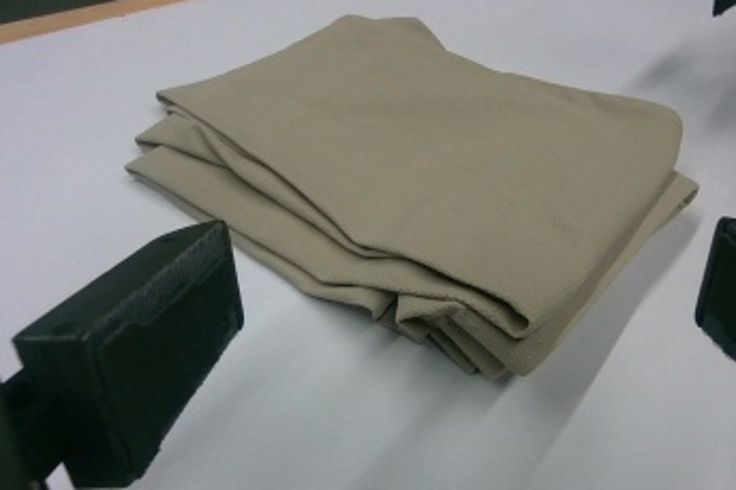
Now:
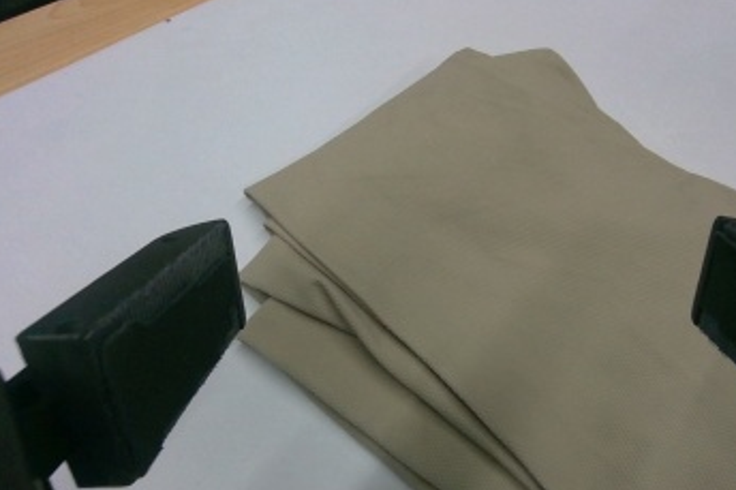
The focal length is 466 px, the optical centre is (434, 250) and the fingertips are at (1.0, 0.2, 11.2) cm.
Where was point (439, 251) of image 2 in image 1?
[302, 119]
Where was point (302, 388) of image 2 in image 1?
[172, 193]
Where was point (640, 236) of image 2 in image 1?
[459, 105]
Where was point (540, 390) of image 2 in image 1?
[365, 188]
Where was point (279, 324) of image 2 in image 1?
[162, 158]
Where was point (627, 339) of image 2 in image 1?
[439, 160]
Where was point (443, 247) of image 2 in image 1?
[307, 117]
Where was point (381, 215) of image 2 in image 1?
[263, 102]
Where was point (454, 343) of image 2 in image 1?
[302, 163]
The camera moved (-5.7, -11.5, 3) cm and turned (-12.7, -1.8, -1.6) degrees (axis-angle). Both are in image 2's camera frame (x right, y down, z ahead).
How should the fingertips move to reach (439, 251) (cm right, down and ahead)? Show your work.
Match in image 1: (302, 119)
Lens distortion: small
Without the rotation = (302, 119) rotated by (12.7, 1.8, 1.6) degrees = (312, -4)
Parallax in y = -4 − 251 = -255 px
Pixels from centre = -4 − 250 = -254 px
Depth = (focal length × move down − pixels from centre × move ahead) / parallax = (466 × (-11.5) − (-254) × 3) / (-255) = (-5359 − (-762)) / (-255) = -4597 / (-255) = 18.0 cm
Right of the camera = (x − centre x) × depth / focal length = (439 − 434) × 18.0 / 466 = 0.2 cm
Down from the camera = (y − centre y) × depth / focal length = (251 − 250) × 18.0 / 466 = 0.0 cm
Offset = (right, down, depth) − fingertips = (0.2, 0.0, 18.0) − (1.0, 0.2, 11.2) = (-0.8, -0.2, 6.8) cm
If I closed now, would that point be between the fingertips? no
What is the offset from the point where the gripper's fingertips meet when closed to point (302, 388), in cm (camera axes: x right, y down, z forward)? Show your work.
Match in image 1: (172, 193)
Lens distortion: small
Without the rotation = (172, 193) rotated by (12.7, 1.8, 1.6) degrees = (180, 78)
Parallax in y = 78 − 388 = -310 px
Pixels from centre = 78 − 250 = -172 px
Depth = (focal length × move down − pixels from centre × move ahead) / parallax = (466 × (-11.5) − (-172) × 3) / (-310) = (-5359 − (-516)) / (-310) = -4843 / (-310) = 15.6 cm
Right of the camera = (x − centre x) × depth / focal length = (302 − 434) × 15.6 / 466 = -4.4 cm
Down from the camera = (y − centre y) × depth / focal length = (388 − 250) × 15.6 / 466 = 4.6 cm
Offset = (right, down, depth) − fingertips = (-4.4, 4.6, 15.6) − (1.0, 0.2, 11.2) = (-5.4, 4.4, 4.4) cm
If I closed now, would that point be between the fingertips? no
